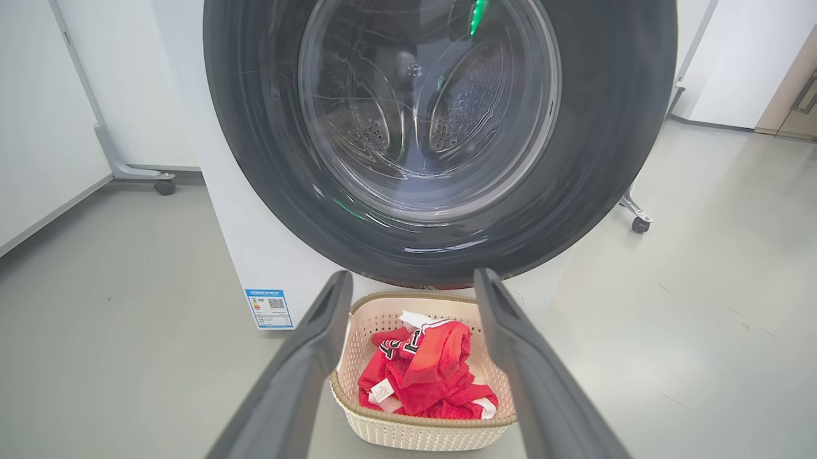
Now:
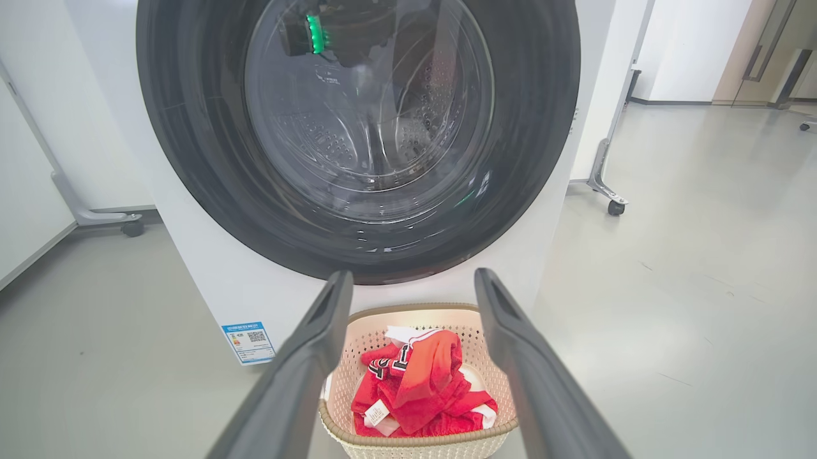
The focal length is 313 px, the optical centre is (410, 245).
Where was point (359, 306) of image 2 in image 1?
[375, 288]
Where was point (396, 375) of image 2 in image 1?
[406, 357]
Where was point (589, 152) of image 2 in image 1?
hidden
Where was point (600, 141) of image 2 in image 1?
hidden
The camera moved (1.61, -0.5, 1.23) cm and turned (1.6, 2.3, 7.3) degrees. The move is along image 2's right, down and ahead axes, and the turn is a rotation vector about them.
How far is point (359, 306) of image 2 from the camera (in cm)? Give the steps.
Match in image 1: (375, 288)
Lens distortion: small
Corrected for the turn = (375, 288) rotated by (-1.6, -2.3, -7.3) degrees = (368, 302)
Disparity in x = 368 - 359 = 9 px, too small to triangulate
Estimated depth ≈ 53.4 cm
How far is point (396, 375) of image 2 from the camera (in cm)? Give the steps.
Match in image 1: (406, 357)
Lens distortion: small
Corrected for the turn = (406, 357) rotated by (-1.6, -2.3, -7.3) degrees = (408, 367)
Disparity in x = 408 - 396 = 12 px
Pixels from centre = 408 - 410 = -2 px
Depth = (focal length · move right - pixels from centre · move ahead) / disparity = (313 · 1.61 - (-2) · 1.23) / 12 = (503.93 - (-2.46)) / 12 = 506.39 / 12 = 42.2 cm
